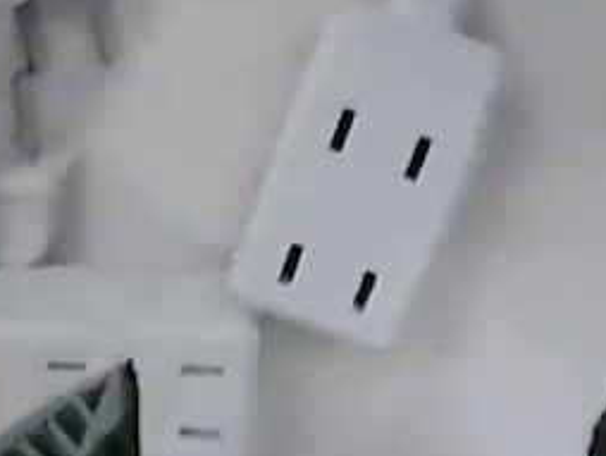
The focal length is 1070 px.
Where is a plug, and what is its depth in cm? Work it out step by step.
Location: (378, 151)
Edge pixels: (290, 117), (465, 185)
Span in pixels = sqrt((465 - 290)**2 + (185 - 117)**2) = 188 px
Physical span ~ 3.1 cm
Distance = focal length * physical span / span in pixels = 1070 * 3.1 / 188 = 17.6 cm
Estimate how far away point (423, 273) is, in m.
0.179
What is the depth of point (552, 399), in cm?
19.7
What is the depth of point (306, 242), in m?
0.183
